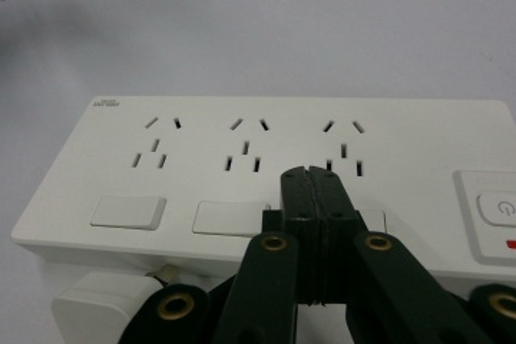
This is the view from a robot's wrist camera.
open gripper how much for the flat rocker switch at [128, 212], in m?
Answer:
I'd put it at 0.013 meters.
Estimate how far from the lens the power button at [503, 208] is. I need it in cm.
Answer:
11.2 centimeters, roughly.
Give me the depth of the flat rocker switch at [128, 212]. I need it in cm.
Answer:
Close to 12.5 centimeters.
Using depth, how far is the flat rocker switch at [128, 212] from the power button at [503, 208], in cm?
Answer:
Somewhere around 14.3 centimeters.
